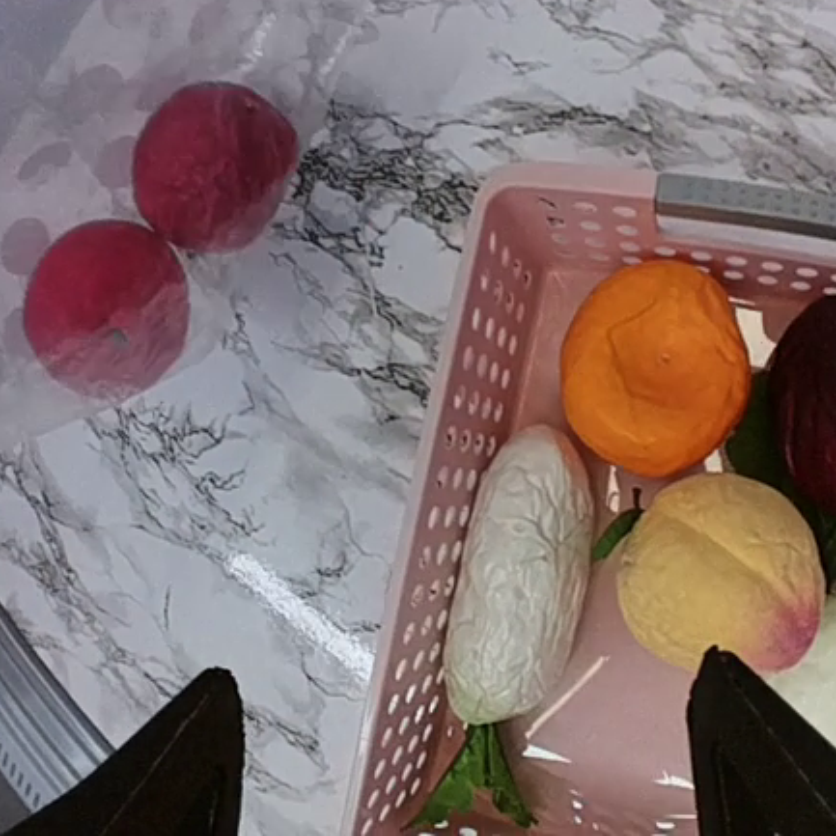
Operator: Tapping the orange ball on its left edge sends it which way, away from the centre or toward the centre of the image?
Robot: away from the centre
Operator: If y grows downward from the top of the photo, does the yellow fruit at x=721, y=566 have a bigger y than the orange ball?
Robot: yes
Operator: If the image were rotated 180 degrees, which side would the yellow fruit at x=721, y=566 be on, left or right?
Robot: left
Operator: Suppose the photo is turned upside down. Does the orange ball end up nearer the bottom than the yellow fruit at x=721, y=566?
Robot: yes
